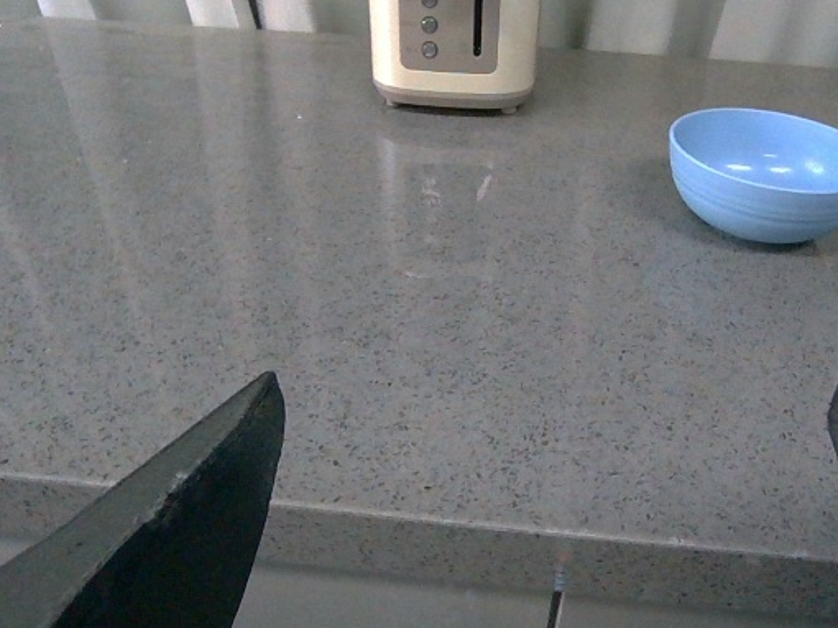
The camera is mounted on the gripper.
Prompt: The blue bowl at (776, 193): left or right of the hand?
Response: right

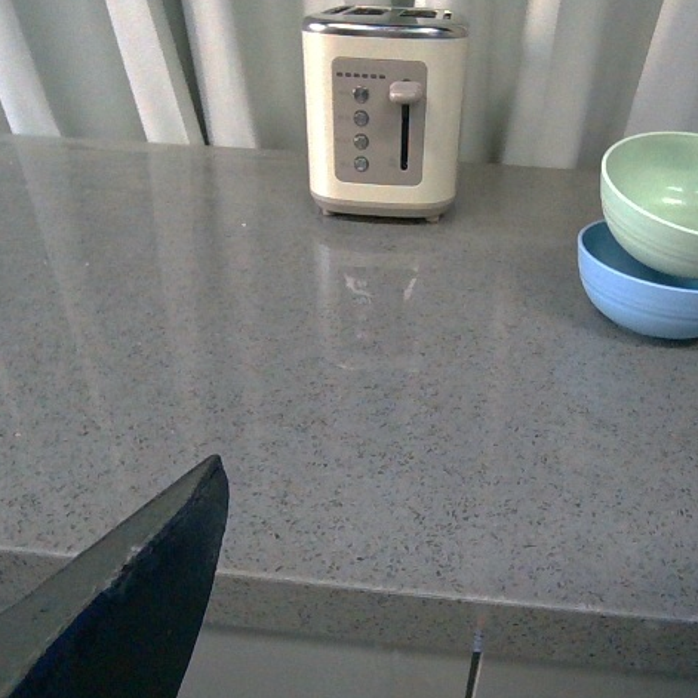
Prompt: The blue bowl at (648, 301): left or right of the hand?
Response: right

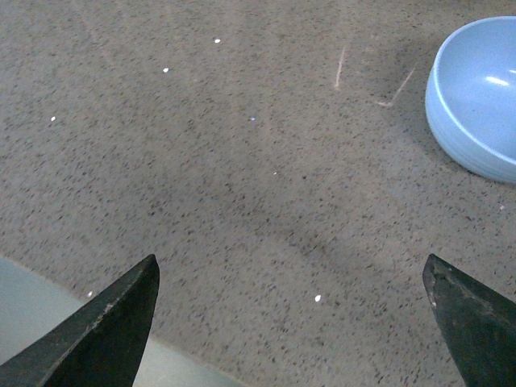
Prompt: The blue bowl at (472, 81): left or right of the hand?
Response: right

